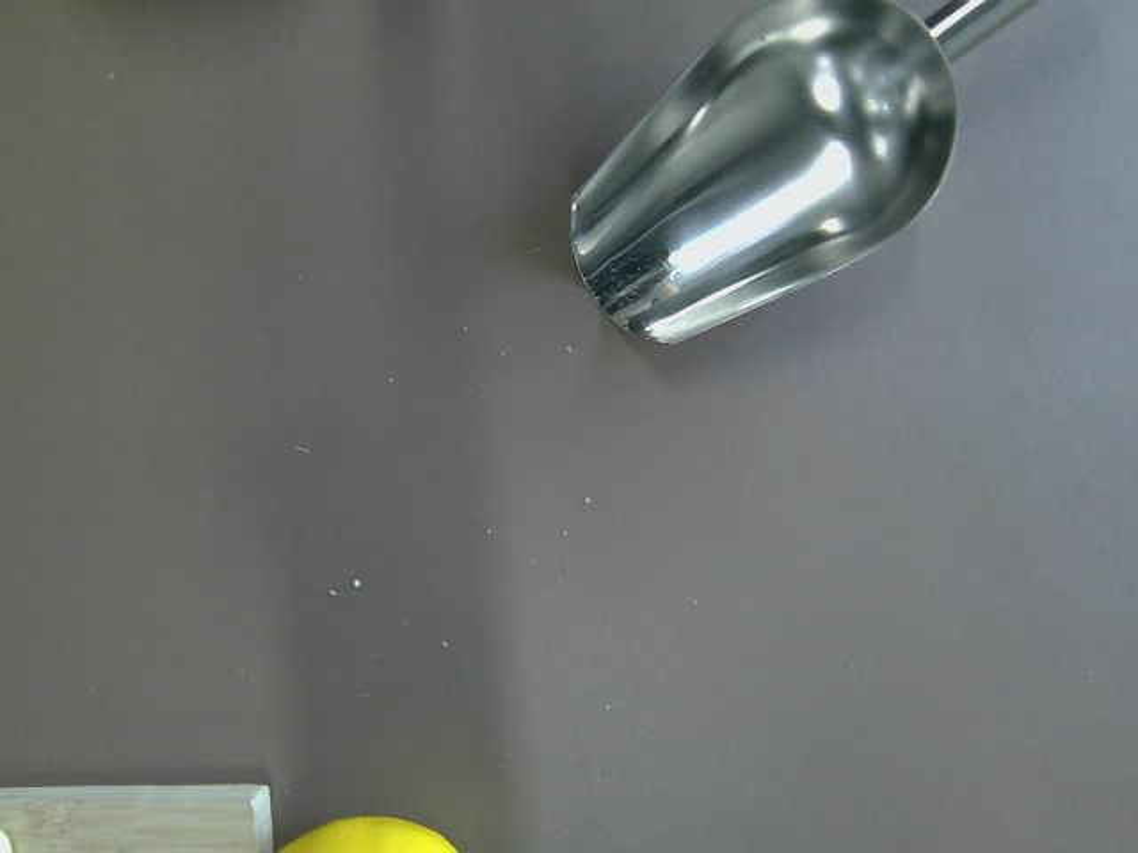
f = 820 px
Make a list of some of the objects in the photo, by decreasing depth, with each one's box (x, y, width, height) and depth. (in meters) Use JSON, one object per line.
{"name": "wooden board", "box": [0, 785, 272, 68], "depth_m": 0.340}
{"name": "metal scoop", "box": [571, 0, 464, 343], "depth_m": 0.308}

